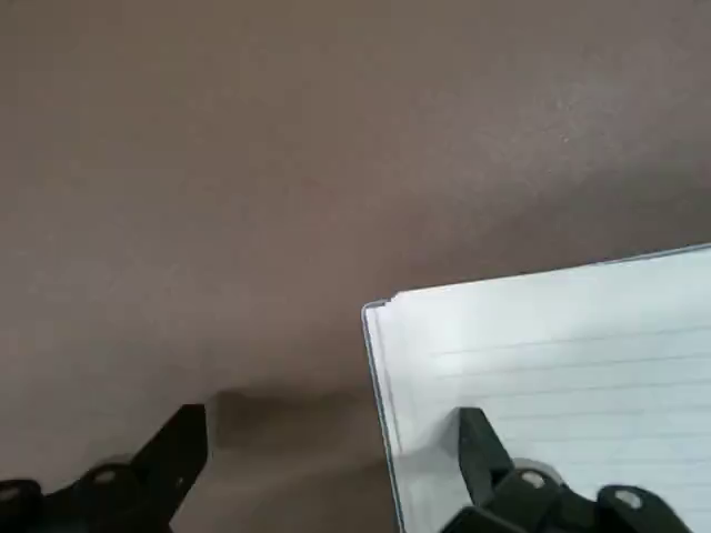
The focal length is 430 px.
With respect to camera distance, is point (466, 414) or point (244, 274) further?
point (244, 274)

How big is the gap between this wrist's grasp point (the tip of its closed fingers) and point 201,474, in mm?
56

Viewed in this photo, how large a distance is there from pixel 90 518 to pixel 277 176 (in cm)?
11.2

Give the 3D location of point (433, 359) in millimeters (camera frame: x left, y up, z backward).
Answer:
(-26, -29, -146)

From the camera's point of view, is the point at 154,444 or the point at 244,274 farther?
the point at 244,274

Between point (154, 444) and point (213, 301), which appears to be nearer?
point (154, 444)

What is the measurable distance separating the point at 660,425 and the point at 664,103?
0.350 feet

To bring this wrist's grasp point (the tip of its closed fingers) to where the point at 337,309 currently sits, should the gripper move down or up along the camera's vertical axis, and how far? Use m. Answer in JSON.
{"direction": "up", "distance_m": 0.038}

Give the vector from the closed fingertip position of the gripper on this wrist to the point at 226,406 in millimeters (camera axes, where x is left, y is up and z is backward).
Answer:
(40, 1, -2)

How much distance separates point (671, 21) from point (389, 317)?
13.6 cm

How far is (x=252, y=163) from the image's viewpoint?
154 millimetres

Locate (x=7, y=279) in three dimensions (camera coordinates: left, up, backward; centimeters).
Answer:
(13.2, -0.2, -16.1)

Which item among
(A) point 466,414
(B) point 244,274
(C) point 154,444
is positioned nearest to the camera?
(C) point 154,444

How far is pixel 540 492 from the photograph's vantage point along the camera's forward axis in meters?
0.091

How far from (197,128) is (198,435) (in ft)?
0.348

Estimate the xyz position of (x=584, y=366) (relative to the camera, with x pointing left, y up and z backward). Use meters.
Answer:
(-0.074, -0.031, -0.140)

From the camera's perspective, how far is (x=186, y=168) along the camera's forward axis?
15.6 cm

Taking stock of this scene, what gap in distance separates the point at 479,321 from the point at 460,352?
0.012 meters

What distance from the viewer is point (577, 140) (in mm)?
146

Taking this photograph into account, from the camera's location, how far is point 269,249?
6.09 inches

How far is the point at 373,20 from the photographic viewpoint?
15.0 cm

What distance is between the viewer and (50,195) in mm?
160

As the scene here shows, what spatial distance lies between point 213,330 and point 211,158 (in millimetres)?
62

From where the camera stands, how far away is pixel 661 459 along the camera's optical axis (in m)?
0.139

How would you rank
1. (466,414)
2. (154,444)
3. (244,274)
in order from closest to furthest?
(154,444)
(466,414)
(244,274)

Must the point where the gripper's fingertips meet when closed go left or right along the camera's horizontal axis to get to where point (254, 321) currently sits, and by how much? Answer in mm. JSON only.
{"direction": "left", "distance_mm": 29}

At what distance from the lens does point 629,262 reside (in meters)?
0.137
